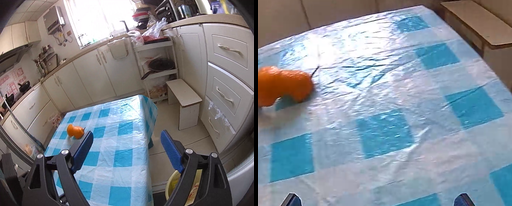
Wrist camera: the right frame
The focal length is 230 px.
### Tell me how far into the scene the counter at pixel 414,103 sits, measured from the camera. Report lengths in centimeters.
27.4cm

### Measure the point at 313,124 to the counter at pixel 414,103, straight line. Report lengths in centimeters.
12.7cm

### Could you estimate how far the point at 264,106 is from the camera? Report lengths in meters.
0.293m

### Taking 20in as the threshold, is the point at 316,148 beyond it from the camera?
no

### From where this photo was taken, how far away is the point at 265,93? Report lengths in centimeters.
28.4cm

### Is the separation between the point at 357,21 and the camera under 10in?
no

